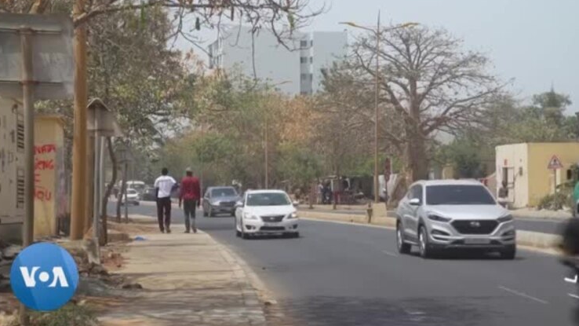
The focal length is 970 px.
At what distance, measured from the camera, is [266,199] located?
29.7 metres

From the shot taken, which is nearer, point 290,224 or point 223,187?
point 290,224

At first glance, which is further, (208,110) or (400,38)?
(400,38)

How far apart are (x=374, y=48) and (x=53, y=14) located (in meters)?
41.9

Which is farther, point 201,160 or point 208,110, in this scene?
point 201,160

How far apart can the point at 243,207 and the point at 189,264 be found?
1019 cm

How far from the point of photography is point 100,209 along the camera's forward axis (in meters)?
19.5

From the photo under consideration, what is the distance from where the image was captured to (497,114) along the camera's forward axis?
169ft

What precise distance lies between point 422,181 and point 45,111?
36.2 feet

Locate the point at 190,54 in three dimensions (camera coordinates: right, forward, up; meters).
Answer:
(-2.53, 24.57, 2.76)

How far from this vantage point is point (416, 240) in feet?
69.9

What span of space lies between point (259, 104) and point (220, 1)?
57496 mm

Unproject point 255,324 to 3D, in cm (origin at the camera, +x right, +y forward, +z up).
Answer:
(-40, 1125, -188)

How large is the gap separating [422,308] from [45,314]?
540cm

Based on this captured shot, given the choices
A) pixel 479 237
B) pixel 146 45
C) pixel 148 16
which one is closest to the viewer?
pixel 148 16

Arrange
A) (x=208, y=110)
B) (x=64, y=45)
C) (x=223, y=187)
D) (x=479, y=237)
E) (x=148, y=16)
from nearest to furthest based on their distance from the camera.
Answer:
(x=64, y=45) → (x=148, y=16) → (x=479, y=237) → (x=208, y=110) → (x=223, y=187)

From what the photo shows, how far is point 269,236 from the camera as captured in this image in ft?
97.7

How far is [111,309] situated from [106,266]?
5964 mm

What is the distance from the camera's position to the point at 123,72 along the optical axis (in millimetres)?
18737

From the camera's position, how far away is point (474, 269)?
59.8 feet

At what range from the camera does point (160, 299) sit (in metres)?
13.5

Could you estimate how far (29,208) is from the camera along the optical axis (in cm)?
908

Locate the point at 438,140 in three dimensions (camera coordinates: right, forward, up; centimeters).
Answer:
(974, 6290, 148)
